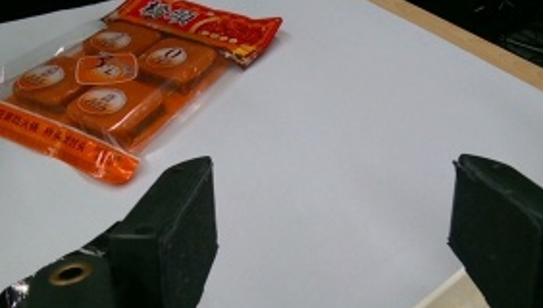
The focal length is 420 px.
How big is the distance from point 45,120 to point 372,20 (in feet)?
1.17

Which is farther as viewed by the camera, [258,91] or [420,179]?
[258,91]

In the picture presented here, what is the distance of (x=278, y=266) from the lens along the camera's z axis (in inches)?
10.12

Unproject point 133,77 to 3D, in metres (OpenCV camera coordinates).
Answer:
(-0.118, -0.066, 0.371)

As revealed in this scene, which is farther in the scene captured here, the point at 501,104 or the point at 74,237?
the point at 501,104

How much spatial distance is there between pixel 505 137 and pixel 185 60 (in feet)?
0.95

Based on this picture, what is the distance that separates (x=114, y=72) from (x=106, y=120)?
2.59 inches

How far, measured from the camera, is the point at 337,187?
0.30 m

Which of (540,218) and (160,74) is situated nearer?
(540,218)

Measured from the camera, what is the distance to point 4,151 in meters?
0.33

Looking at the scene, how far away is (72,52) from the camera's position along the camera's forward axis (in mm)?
396

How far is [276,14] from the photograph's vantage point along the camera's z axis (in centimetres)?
49.8

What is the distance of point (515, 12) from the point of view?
5.710 ft

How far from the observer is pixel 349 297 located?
0.790 ft

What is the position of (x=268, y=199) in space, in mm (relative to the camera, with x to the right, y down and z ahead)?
(-2, 32, 296)

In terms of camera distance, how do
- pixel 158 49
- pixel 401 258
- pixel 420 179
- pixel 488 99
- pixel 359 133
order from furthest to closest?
1. pixel 158 49
2. pixel 488 99
3. pixel 359 133
4. pixel 420 179
5. pixel 401 258

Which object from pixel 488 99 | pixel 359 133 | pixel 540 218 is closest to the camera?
pixel 540 218

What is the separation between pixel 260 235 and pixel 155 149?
0.12 meters

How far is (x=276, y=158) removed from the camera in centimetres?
32.4

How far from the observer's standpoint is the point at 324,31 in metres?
0.47

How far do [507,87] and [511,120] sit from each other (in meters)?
0.05

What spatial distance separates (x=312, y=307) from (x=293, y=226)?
2.25 inches

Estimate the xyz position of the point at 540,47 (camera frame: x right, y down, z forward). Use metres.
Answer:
(1.141, -0.454, 1.696)
